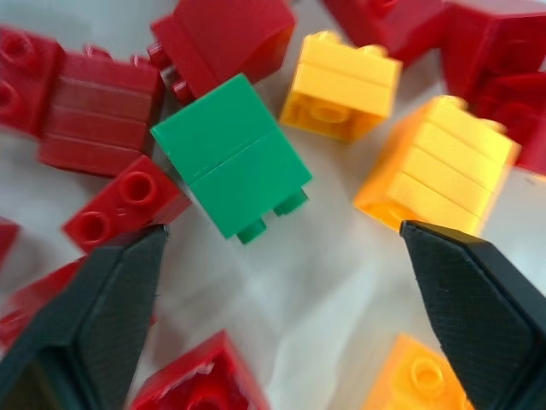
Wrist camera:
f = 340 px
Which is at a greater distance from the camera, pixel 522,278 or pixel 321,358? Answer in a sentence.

I think pixel 321,358.

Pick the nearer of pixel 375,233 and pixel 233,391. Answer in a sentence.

It looks like pixel 233,391 is nearer.

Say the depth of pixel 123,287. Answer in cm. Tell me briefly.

About 7.0 centimeters from the camera.

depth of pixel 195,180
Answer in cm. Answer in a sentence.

It's roughly 9.9 centimeters from the lens.

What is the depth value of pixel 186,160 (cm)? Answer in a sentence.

The depth is 9.9 centimeters.

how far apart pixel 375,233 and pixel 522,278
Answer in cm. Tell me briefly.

Best guess: 6.7 centimeters.

